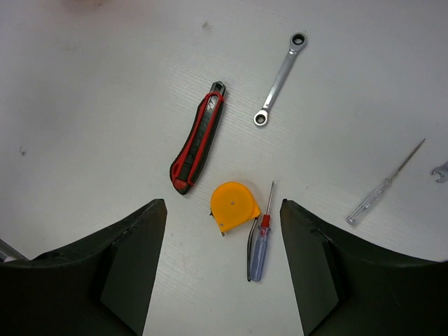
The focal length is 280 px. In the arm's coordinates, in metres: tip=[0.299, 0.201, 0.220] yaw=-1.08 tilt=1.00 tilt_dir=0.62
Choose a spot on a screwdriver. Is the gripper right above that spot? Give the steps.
Screwdriver: at (263, 229)
Spot straight below the gripper: (255, 204)
Offset right in the image ≈ 0.009 m
Offset up in the image ≈ -0.031 m
Image right, in the arm's axes = (cos(yaw), sin(yaw)) = (cos(-1.08), sin(-1.08)) = (0.471, -0.882)
Image up, in the arm's axes = (-sin(yaw), cos(yaw)) = (0.882, 0.471)
Move = offset right × image right + offset up × image up = 0.009 × (0.471, -0.882) + (-0.031) × (0.882, 0.471) = (-0.023, -0.023) m
New position = tip + move = (0.299, 0.201) + (-0.023, -0.023) = (0.276, 0.178) m
Length of the move = √((-0.023)² + (-0.023)²) = 0.033 m
Lined up (within 0.02 m)? 0.033 ≥ 0.02, so no
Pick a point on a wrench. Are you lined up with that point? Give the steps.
Wrench: at (297, 42)
Spot straight below the gripper: (255, 204)
Offset right in the image ≈ 0.060 m
Offset up in the image ≈ 0.217 m
Image right, in the arm's axes = (cos(yaw), sin(yaw)) = (cos(-1.08), sin(-1.08)) = (0.471, -0.882)
Image up, in the arm's axes = (-sin(yaw), cos(yaw)) = (0.882, 0.471)
Move = offset right × image right + offset up × image up = 0.060 × (0.471, -0.882) + 0.217 × (0.882, 0.471) = (0.220, 0.049) m
New position = tip + move = (0.299, 0.201) + (0.220, 0.049) = (0.519, 0.250) m
Length of the move = √(0.220² + 0.049²) = 0.225 m
Lined up (within 0.02 m)? 0.225 ≥ 0.02, so no
